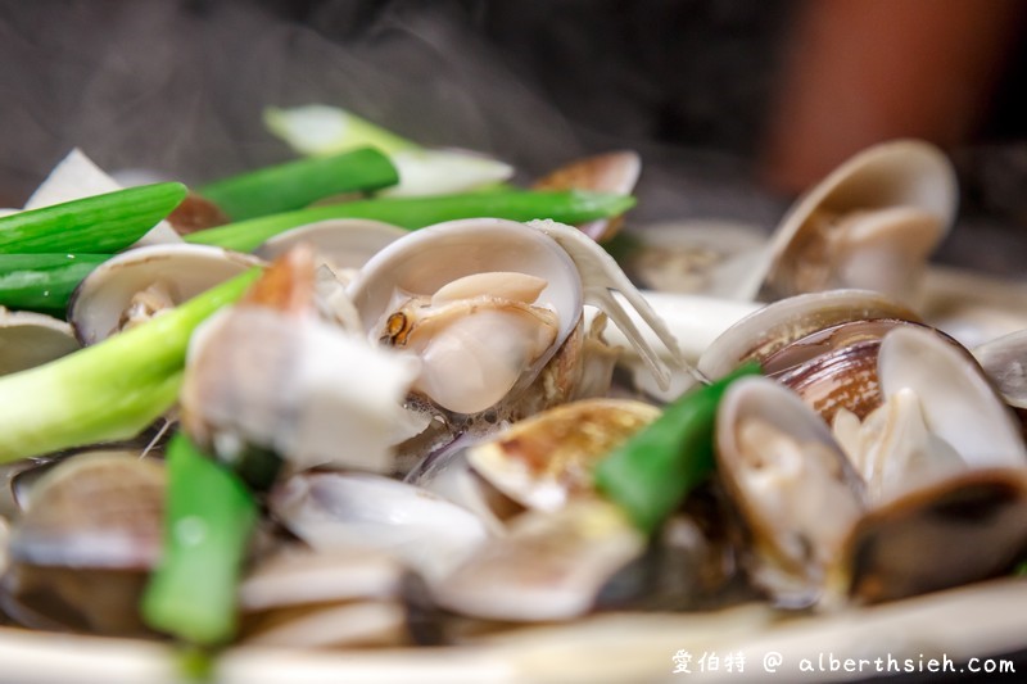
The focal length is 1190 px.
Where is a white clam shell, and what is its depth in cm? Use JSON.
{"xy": [470, 259], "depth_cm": 17.6}
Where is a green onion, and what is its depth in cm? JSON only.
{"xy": [424, 213], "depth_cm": 21.1}
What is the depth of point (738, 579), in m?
0.15
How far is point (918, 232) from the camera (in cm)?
24.7
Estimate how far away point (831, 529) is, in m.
0.15
